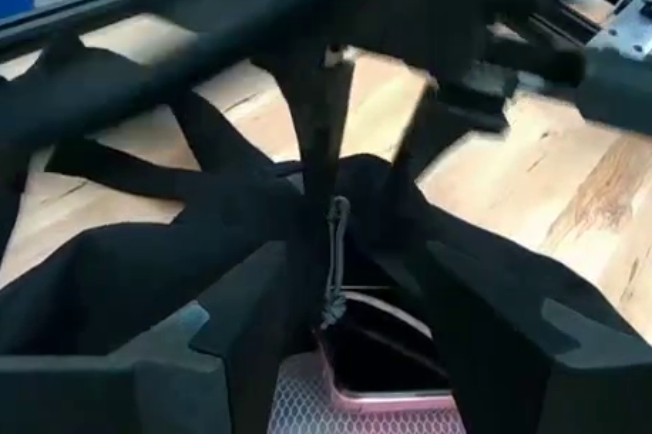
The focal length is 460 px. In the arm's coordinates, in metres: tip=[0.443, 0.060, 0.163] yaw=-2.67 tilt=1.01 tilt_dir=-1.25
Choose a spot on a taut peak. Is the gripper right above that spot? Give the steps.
Taut peak: pixel (367, 178)
Spot straight below the gripper: (262, 408)
Error right in the picture ≈ 0.032 m
Error up in the picture ≈ 0.086 m
Picture right, in the arm's axes = (cos(yaw), sin(yaw)) = (cos(-2.67), sin(-2.67)) = (-0.891, -0.454)
Picture up, in the arm's axes = (-sin(yaw), cos(yaw)) = (0.454, -0.891)
Move = error right · picture right + error up · picture up = 0.032 · (-0.891, -0.454) + 0.086 · (0.454, -0.891) = (0.011, -0.091) m
Target = tip + move = (0.443, 0.060) + (0.011, -0.091) = (0.454, -0.031) m
Distance to move = √(0.011² + (-0.091)²) = 0.092 m
Lined up (within 0.02 m)? 0.092 ≥ 0.02, so no
